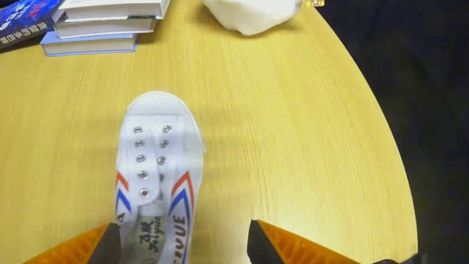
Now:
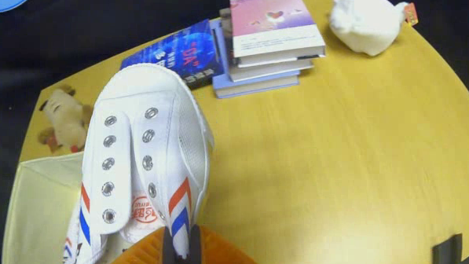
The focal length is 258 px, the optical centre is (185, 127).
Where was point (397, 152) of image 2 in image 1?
[224, 155]
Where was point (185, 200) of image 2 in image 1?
moved
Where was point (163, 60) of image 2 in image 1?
[16, 13]
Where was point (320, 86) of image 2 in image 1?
[157, 57]
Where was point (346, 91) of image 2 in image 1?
[186, 67]
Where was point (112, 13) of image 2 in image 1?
out of view
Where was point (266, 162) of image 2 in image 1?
[52, 134]
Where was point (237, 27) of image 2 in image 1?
out of view
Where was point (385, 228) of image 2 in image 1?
hidden
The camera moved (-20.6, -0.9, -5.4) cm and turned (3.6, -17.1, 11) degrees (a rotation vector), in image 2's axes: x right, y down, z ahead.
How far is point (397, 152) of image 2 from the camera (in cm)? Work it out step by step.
Match in image 1: (224, 155)
Lens distortion: too large to triangulate
Depth by eye ≈ 30.5 cm
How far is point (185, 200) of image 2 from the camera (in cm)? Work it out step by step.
Match in image 1: it moved, so can't triangulate
Depth by eye ≈ 13.2 cm
